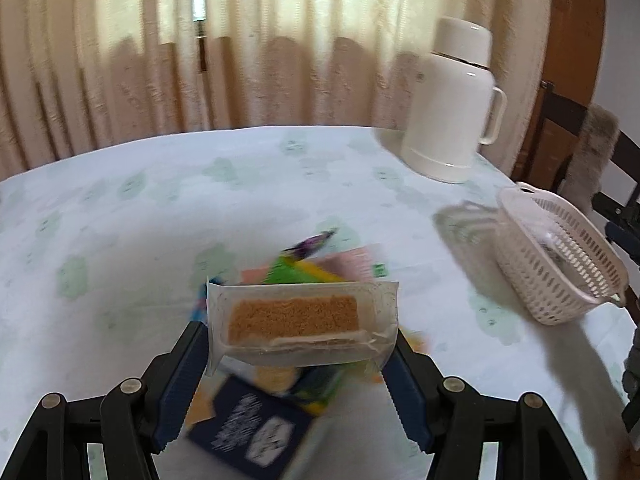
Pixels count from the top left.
Operator: How long is the brown cake slice, measured along its longest visible side?
Robot: approx. 4.6 cm
Operator: Can you tell me which is farther away, the dark blue box or the brown cake slice?
Robot: the dark blue box
Operator: I'd like the distance from the camera to the white thermos jug.
Robot: approx. 32.7 cm
